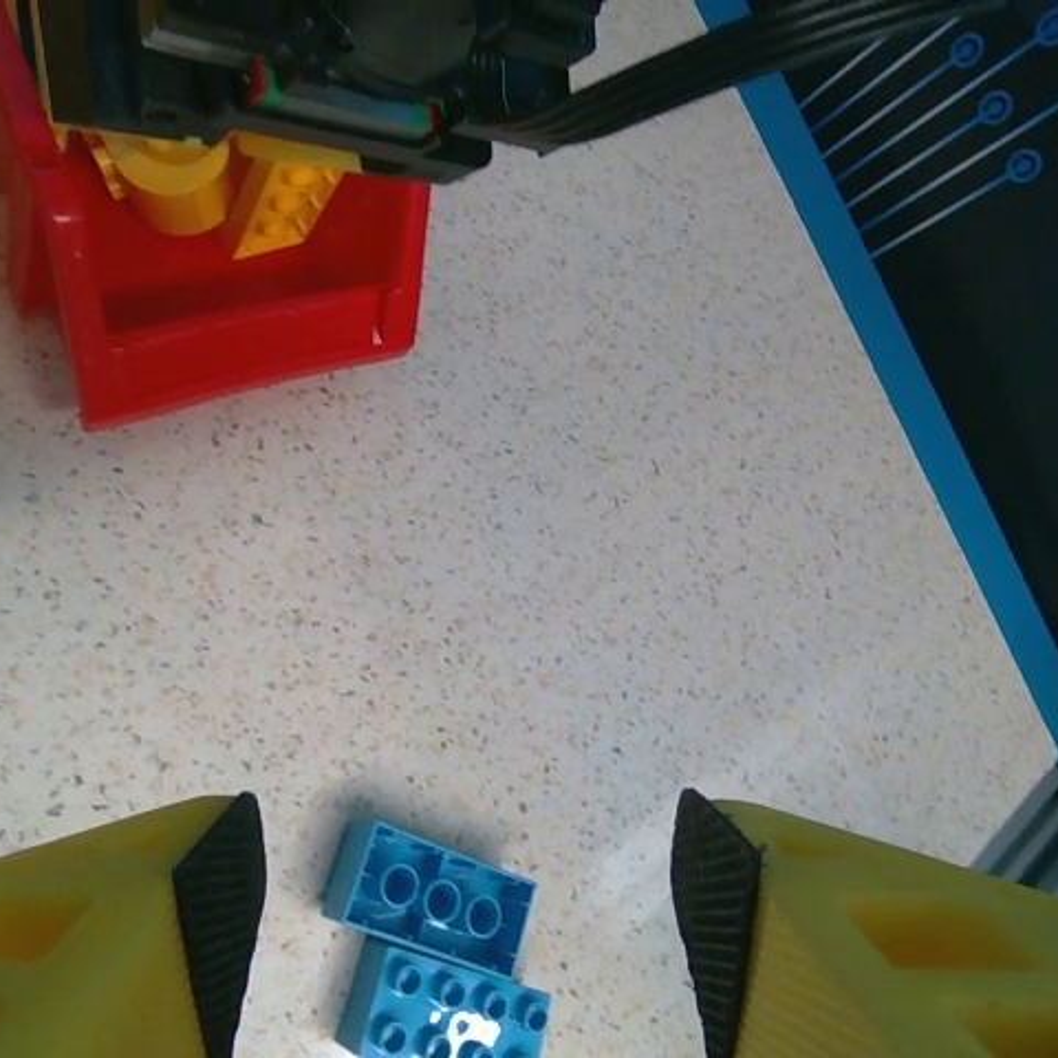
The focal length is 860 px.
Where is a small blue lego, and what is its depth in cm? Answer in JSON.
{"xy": [406, 891], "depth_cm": 27.1}
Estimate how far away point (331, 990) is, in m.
0.27
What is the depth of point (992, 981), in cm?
5.6
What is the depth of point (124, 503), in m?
0.28
